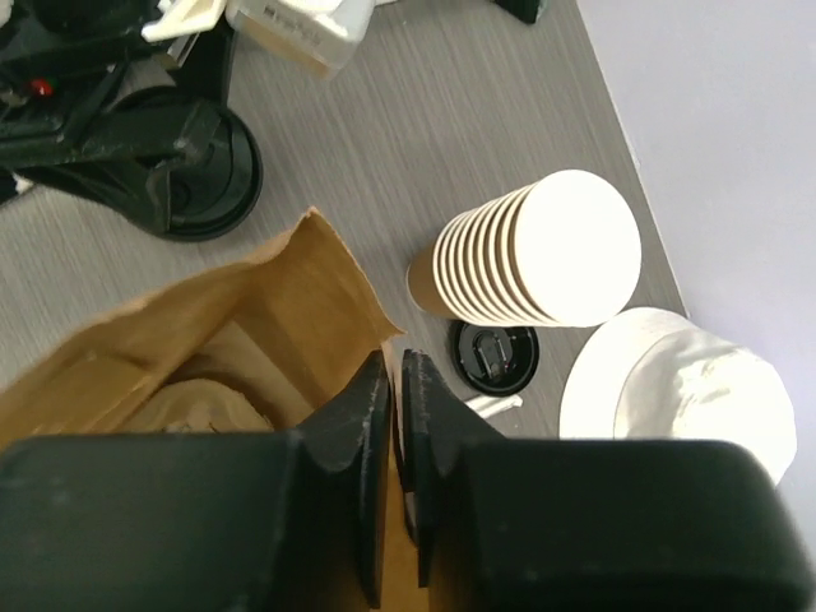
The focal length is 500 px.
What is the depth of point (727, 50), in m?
0.45
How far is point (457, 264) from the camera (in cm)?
33.3
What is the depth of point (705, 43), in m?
0.47
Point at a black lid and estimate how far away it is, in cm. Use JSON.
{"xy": [494, 357], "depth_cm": 47.2}
